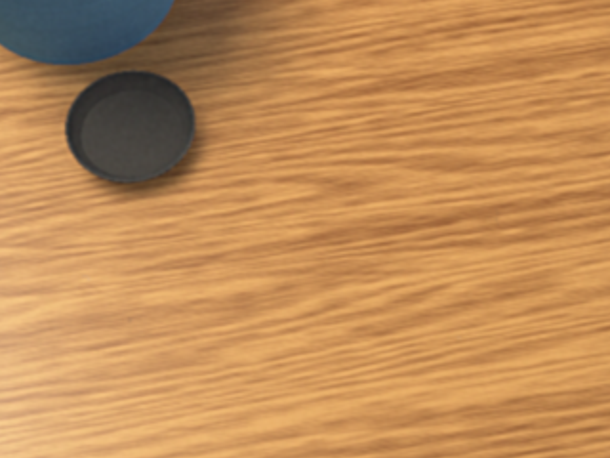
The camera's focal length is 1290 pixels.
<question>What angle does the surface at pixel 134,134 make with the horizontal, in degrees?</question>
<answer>0 degrees</answer>
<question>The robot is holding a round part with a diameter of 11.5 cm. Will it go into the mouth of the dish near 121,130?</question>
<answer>No</answer>
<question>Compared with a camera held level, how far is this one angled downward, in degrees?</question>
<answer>62 degrees</answer>
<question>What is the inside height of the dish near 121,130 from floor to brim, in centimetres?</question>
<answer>0.8 cm</answer>
